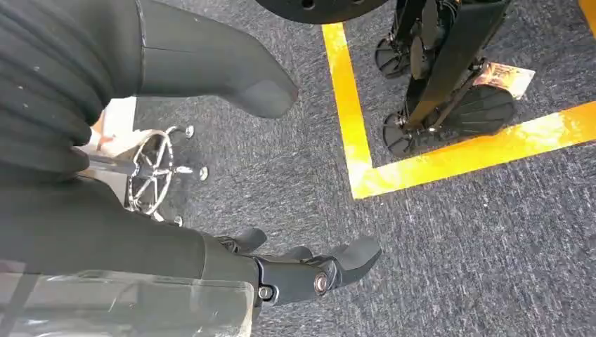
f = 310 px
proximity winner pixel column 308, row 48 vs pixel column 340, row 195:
Pixel column 340, row 195
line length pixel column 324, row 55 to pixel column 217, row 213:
546 millimetres
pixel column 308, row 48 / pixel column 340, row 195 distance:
425 millimetres
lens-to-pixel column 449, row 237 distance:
548 millimetres
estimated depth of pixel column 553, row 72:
504 millimetres
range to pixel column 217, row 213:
916 millimetres
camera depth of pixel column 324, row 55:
799 millimetres
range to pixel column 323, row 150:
743 millimetres
